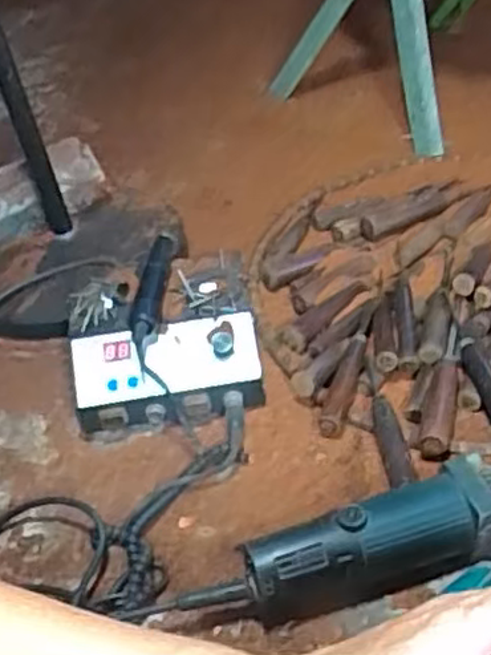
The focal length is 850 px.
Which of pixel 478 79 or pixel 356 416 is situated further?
pixel 478 79

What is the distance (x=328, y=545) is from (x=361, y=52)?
104.8cm

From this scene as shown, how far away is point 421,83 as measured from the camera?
3.603 feet

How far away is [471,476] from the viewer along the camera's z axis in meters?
0.653

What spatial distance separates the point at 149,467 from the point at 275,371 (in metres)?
0.161

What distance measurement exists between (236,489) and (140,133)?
76.9cm

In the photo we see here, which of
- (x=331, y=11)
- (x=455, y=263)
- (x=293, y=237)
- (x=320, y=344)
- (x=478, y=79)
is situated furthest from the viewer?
(x=478, y=79)

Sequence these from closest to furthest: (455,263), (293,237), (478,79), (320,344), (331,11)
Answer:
1. (320,344)
2. (455,263)
3. (293,237)
4. (331,11)
5. (478,79)

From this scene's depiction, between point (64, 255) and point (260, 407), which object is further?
point (64, 255)

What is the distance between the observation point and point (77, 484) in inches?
31.65

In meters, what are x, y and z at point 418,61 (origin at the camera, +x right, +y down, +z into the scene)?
(0.221, -0.335, 1.098)

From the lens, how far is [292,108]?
4.338ft

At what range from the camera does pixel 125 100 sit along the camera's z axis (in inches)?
58.07

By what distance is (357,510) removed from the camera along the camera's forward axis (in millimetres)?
632

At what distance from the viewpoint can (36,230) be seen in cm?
104.7

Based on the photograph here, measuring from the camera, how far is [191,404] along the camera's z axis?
2.632 feet

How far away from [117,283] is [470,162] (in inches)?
20.30

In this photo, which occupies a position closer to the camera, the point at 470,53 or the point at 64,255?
the point at 64,255

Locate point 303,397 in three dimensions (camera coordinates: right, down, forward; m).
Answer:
(0.057, 0.070, 0.818)

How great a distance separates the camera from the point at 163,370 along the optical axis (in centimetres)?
81.0

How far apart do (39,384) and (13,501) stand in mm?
160

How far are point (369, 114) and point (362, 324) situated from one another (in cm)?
52.7

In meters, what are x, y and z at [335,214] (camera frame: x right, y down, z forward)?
(0.112, -0.137, 1.057)
